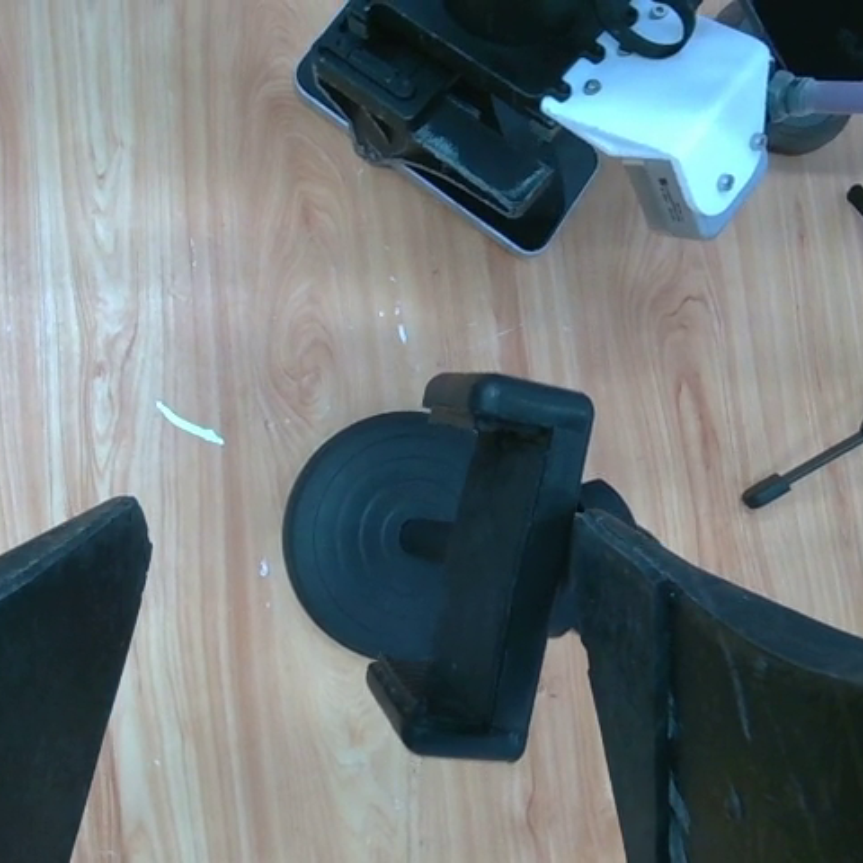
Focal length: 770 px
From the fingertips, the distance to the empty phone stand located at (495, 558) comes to 1 inch.
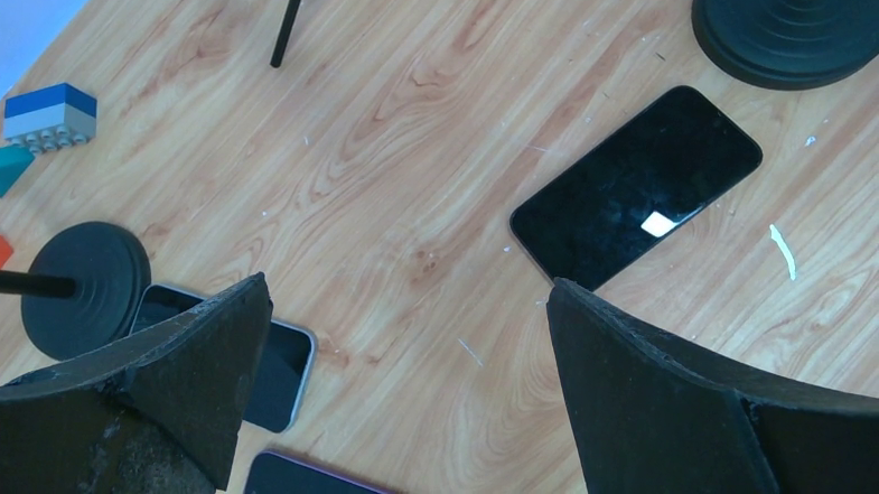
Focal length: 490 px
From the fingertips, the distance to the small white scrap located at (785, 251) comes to 10 inches.
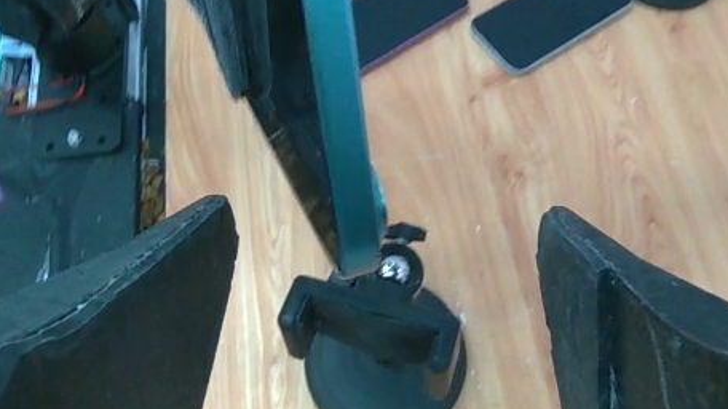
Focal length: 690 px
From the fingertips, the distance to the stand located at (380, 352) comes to 6 inches.
